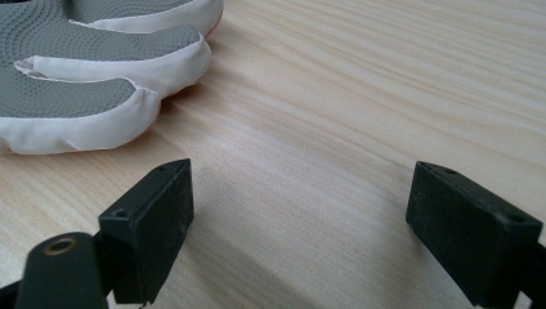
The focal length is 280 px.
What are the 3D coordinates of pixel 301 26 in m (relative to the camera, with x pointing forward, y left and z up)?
(0.157, -0.017, 0.072)

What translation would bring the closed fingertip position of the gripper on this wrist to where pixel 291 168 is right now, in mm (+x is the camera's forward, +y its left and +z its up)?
(1, 1, 1)

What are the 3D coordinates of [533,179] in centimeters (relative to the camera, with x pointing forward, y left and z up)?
(11.2, -10.5, -1.0)

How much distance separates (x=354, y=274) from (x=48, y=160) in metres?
0.127

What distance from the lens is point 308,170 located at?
11.3cm

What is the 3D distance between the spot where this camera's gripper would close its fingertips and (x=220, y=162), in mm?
30

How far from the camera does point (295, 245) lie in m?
0.099

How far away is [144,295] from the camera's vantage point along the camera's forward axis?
6.0 centimetres

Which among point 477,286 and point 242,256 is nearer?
point 477,286

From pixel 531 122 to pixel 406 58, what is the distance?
6.2cm

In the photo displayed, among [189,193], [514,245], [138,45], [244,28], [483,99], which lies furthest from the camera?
[244,28]

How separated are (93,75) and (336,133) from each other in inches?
3.86

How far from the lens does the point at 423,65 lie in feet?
0.468

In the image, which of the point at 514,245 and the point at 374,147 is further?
the point at 374,147

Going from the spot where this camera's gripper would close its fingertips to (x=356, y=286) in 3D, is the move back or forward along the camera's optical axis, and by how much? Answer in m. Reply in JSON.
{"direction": "back", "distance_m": 0.020}

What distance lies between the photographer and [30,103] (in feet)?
0.305

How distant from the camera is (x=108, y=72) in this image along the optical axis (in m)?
0.103

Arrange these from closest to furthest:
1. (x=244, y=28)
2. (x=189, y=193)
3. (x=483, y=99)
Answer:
(x=189, y=193)
(x=483, y=99)
(x=244, y=28)

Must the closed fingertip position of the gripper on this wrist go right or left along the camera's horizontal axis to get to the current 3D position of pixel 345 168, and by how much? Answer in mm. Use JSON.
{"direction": "right", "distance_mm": 21}

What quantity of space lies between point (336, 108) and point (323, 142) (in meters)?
0.020

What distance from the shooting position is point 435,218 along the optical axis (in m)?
0.077

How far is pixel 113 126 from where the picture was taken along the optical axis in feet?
0.308

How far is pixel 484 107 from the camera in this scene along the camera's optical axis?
13.0cm

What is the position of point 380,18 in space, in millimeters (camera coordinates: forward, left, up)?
(161, -62, 78)

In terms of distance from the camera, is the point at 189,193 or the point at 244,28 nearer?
the point at 189,193

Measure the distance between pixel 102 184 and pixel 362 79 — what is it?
125mm
